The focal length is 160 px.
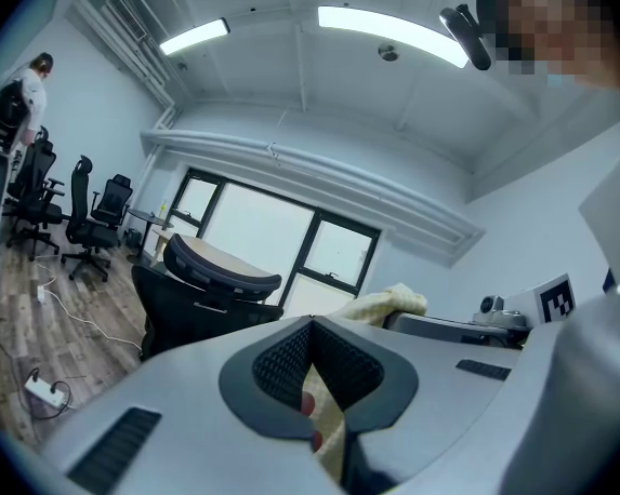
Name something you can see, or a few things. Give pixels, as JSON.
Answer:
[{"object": "cloth", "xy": [327, 425]}]

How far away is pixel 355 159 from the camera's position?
2.044 metres

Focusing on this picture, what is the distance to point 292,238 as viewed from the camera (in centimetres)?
245.4

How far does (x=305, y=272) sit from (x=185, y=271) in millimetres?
2068

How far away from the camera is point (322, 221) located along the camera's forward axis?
2.447m

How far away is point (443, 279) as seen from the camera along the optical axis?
1956 mm

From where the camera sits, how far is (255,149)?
1728mm

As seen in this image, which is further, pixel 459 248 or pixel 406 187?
pixel 459 248

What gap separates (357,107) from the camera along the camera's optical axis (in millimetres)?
1985

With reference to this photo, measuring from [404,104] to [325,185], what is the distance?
1670mm

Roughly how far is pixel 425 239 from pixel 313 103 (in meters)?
2.786

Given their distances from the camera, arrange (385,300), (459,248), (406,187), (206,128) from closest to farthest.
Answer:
(385,300) → (406,187) → (459,248) → (206,128)

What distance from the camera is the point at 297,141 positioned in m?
2.123

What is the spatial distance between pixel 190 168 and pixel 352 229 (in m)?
3.344

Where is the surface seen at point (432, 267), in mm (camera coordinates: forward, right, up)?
(1985, 1707, -297)

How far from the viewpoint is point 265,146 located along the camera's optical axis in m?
1.613

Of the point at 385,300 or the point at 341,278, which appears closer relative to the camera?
the point at 385,300

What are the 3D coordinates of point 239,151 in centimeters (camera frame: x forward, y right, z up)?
(191.6, -95.7, 129.3)
